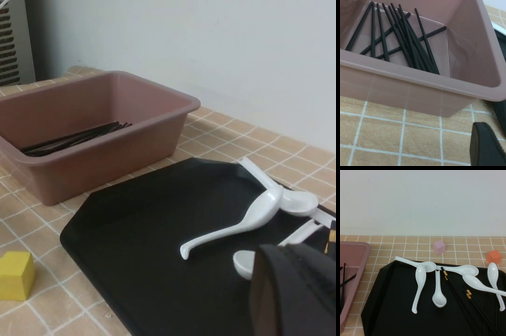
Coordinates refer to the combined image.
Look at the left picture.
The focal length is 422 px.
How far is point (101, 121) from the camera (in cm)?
80.8
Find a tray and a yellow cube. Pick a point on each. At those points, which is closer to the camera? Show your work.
Tray: at (142, 232), depth ≈ 52.4 cm
Yellow cube: at (12, 275), depth ≈ 42.8 cm
Compare the depths: 42.8 < 52.4
Answer: yellow cube
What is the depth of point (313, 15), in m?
0.62
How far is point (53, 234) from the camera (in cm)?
53.6
